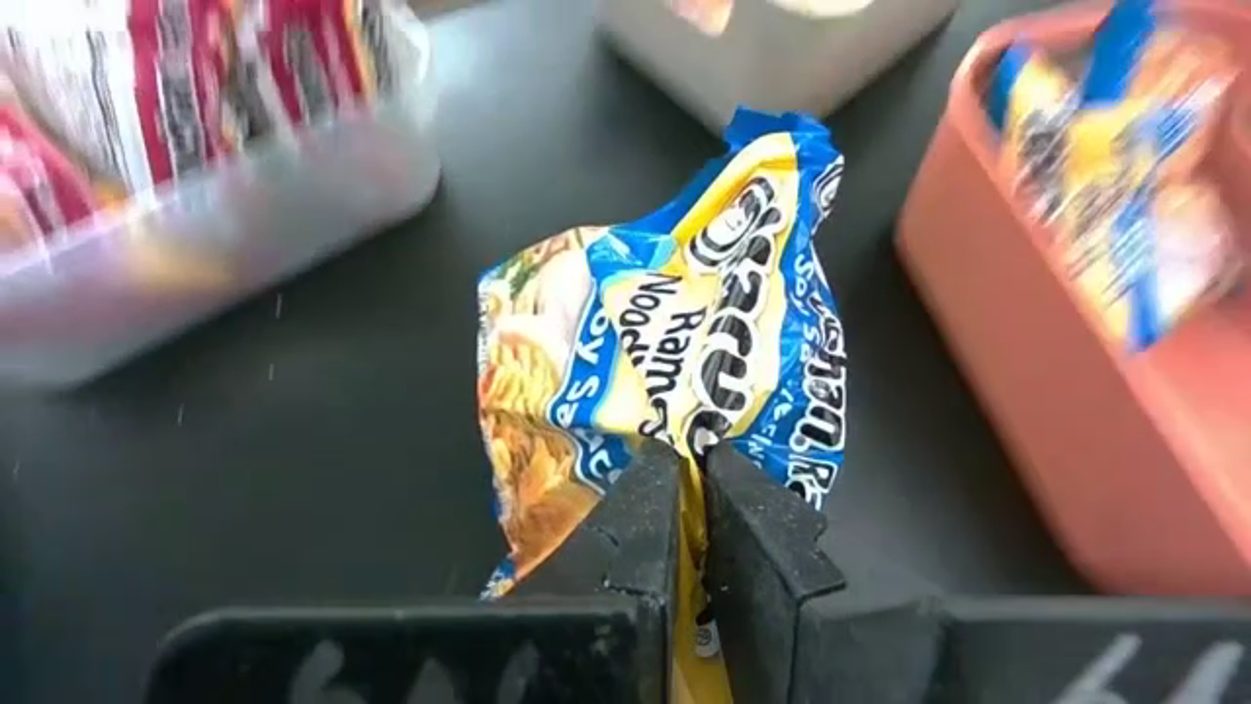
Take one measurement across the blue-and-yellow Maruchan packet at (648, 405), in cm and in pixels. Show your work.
Actual span ≈ 7.0 cm
Edge pixels: (479, 405), (845, 405)
Apparent span = 845 - 479 = 366 px
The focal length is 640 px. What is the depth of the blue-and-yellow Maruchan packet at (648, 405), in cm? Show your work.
Distance = focal length · actual span / apparent span = 640 · 7.0 / 366 = 12.2 cm
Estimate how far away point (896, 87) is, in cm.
30.5
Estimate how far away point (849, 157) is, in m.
0.287
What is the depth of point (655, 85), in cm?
29.6
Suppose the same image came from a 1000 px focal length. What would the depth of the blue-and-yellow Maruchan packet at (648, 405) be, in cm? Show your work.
Distance = focal length · actual span / apparent span = 1000 · 7.0 / 366 = 19.1 cm
